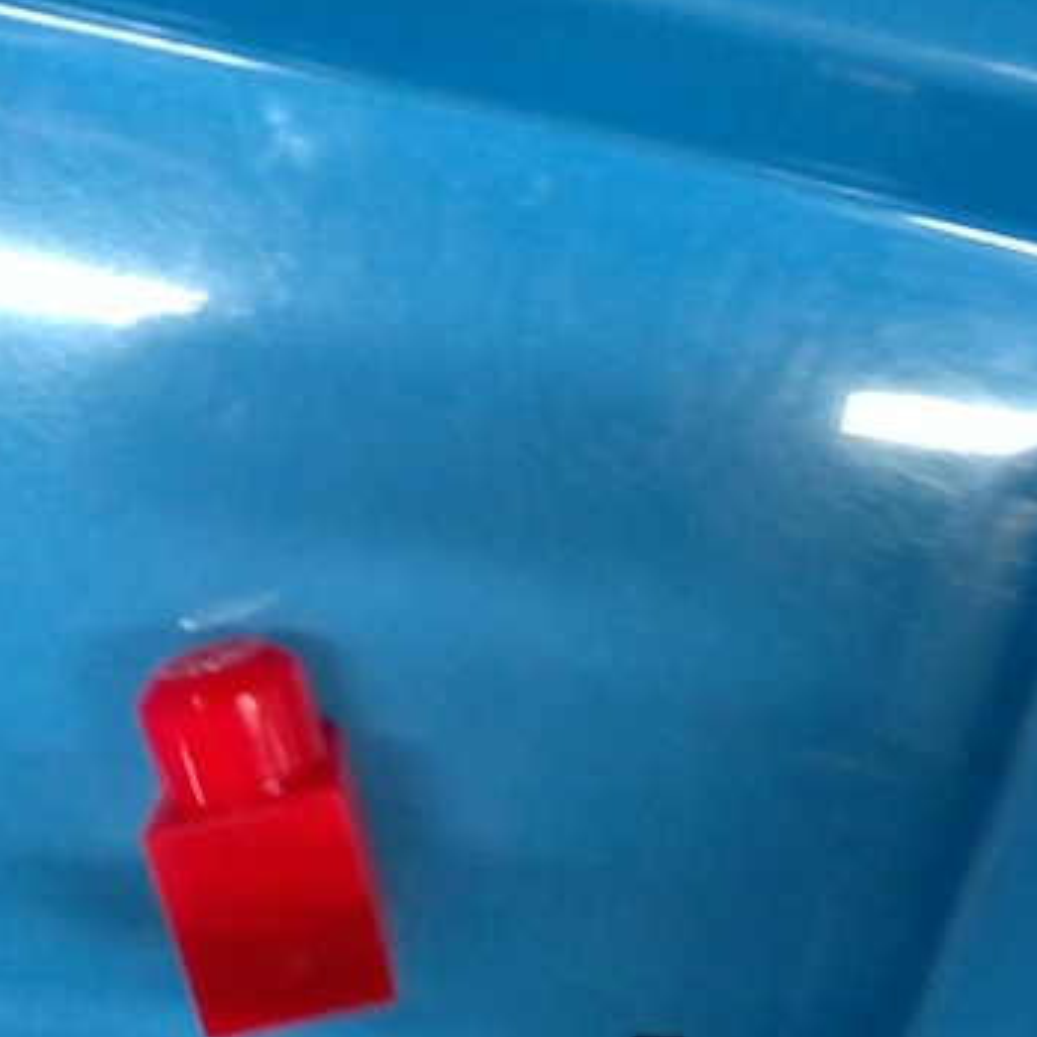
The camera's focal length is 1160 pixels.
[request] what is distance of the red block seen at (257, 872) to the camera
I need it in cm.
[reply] around 17.2cm
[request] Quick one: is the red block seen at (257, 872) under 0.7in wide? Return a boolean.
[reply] false
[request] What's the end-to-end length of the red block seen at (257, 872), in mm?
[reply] around 60mm
